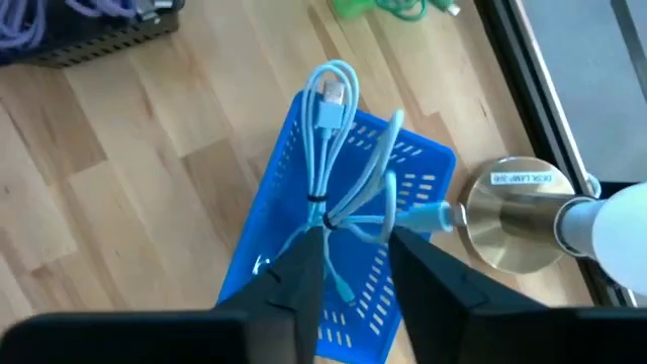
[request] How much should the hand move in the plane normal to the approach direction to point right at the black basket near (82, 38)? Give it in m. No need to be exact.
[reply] It's 0.15 m to the left and 0.07 m up.
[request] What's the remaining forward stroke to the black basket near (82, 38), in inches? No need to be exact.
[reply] 4 in from the fingertips.
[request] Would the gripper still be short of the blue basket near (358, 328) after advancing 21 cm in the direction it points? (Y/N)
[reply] N
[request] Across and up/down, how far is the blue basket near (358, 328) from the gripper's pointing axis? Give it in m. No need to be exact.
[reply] In the gripper's own frame, pointing the fingers straight at the blue basket near (358, 328) calls for a shift of 0.01 m to the right and 0.13 m down.
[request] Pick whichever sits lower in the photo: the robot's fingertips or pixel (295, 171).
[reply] In the photo, the robot's fingertips appear lower than pixel (295, 171).
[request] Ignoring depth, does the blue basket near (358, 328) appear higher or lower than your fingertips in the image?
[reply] In the image, the blue basket near (358, 328) appears lower than the fingertips.
